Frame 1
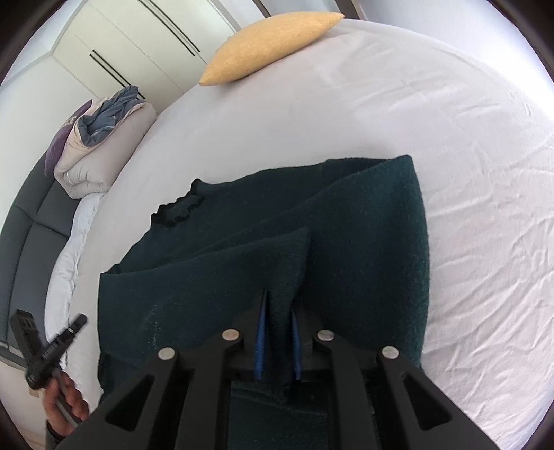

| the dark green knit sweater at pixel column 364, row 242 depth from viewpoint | 11.9 centimeters |
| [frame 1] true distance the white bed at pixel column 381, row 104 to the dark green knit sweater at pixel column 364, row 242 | 16.2 centimeters |
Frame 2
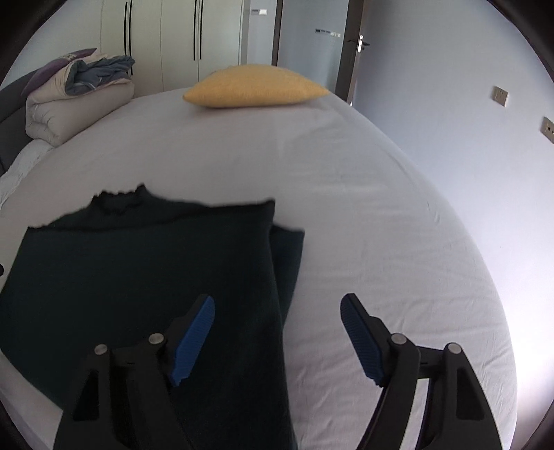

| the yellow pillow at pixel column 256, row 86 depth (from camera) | 44.1 centimeters |
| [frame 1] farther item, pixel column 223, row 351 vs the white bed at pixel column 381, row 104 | the white bed at pixel column 381, row 104 |
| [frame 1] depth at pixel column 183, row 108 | 67.0 centimeters |
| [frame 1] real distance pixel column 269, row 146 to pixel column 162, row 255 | 18.9 centimeters |
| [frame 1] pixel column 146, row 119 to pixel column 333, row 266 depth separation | 82.9 centimeters |
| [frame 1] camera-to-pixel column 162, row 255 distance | 24.5 centimeters |
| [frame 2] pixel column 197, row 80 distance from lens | 148.5 centimeters |
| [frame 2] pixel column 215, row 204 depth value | 24.3 centimeters |
